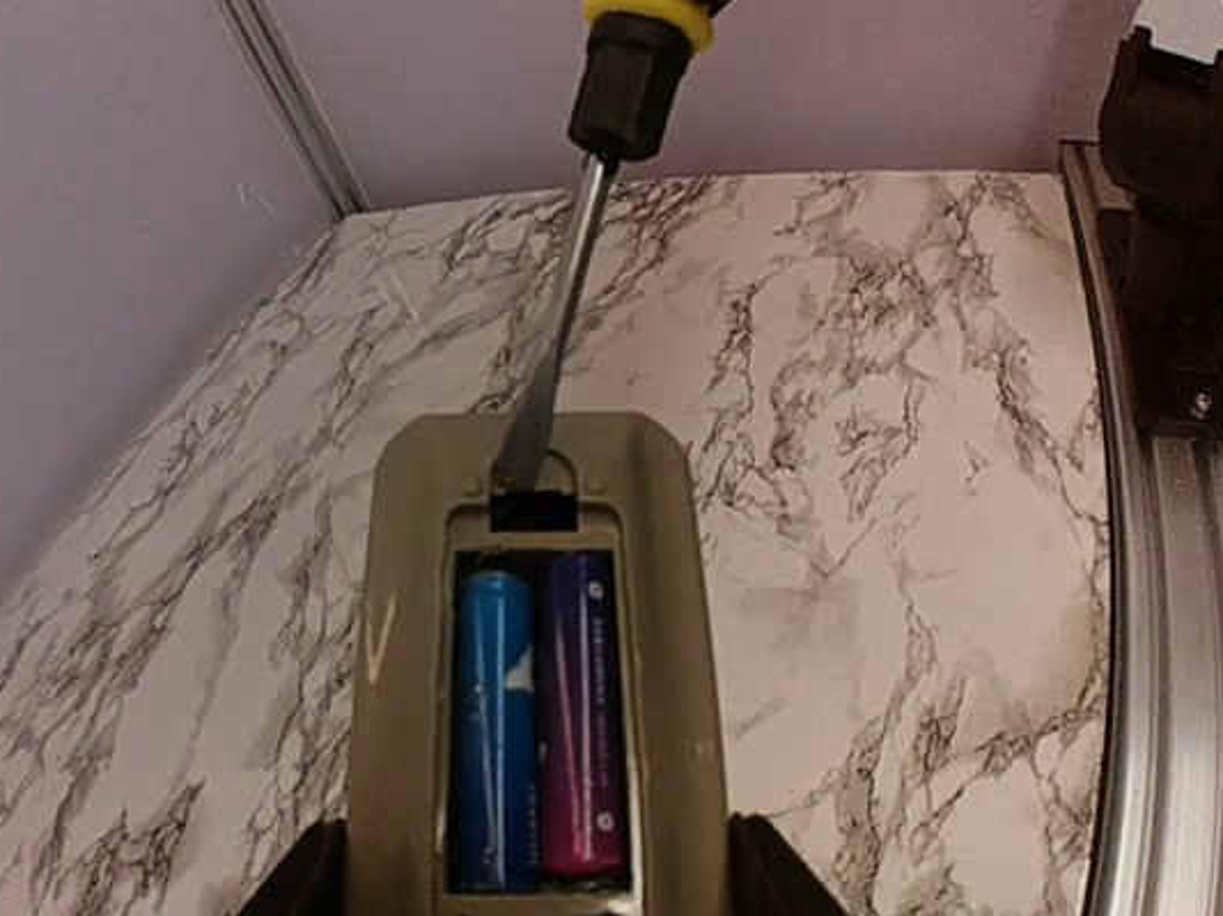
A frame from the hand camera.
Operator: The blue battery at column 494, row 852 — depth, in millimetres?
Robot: Its depth is about 82 millimetres.
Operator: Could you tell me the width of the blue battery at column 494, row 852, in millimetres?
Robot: About 10 millimetres, judging by the image.
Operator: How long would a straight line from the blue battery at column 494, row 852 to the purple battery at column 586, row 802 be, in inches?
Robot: 0.5 inches
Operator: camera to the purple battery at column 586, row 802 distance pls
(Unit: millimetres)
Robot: It's roughly 85 millimetres from the lens.
